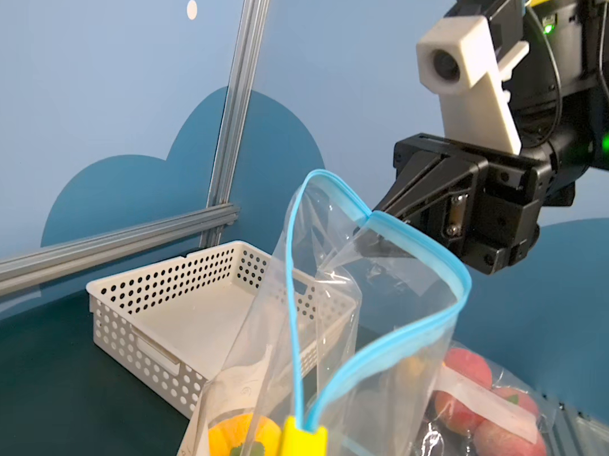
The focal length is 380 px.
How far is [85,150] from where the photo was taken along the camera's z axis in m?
0.495

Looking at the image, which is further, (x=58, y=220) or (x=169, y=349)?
(x=58, y=220)

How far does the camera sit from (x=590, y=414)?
67.2 cm

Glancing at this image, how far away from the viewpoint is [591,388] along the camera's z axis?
26.25 inches

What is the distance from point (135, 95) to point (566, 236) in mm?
678

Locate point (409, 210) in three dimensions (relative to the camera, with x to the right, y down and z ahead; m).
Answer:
(0.064, -0.008, 0.250)

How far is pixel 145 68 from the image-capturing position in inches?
21.39

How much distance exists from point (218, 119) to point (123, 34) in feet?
0.830

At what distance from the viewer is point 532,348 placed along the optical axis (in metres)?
0.688

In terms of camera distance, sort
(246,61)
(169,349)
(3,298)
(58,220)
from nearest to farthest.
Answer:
(169,349), (3,298), (58,220), (246,61)

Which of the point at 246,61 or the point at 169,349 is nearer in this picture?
the point at 169,349

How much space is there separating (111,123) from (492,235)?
19.14 inches

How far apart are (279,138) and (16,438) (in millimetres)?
604

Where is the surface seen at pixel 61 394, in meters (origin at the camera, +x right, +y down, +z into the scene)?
(-0.253, 0.161, 0.353)

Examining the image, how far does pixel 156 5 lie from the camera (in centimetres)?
53.2

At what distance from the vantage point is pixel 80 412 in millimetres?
342

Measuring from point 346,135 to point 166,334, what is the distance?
446 millimetres

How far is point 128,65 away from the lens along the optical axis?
51.7 cm

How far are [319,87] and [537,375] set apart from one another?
24.03 inches

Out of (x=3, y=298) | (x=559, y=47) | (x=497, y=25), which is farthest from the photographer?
(x=3, y=298)

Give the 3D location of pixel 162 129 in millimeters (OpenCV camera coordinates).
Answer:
(-231, -144, 610)

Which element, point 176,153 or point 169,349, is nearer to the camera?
point 169,349

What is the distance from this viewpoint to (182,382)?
35.9cm
